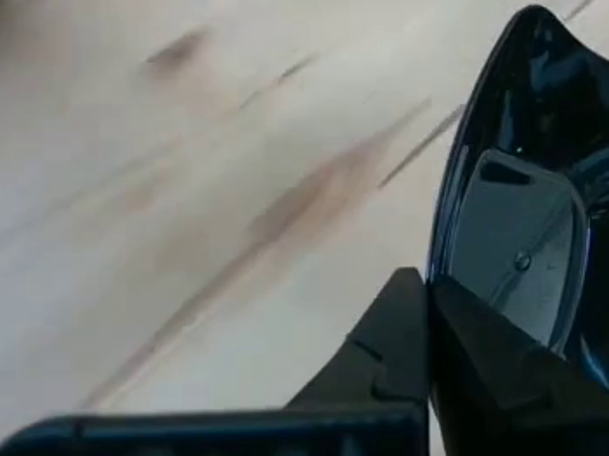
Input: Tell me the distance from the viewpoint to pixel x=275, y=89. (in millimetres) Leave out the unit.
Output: 206
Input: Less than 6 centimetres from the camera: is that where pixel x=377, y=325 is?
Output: No.
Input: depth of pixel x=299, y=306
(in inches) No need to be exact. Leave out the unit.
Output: 9
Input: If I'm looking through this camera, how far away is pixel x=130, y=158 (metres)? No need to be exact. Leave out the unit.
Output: 0.20
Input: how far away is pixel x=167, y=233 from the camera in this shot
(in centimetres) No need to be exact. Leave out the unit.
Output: 20
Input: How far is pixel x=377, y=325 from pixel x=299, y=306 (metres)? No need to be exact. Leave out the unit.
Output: 0.14
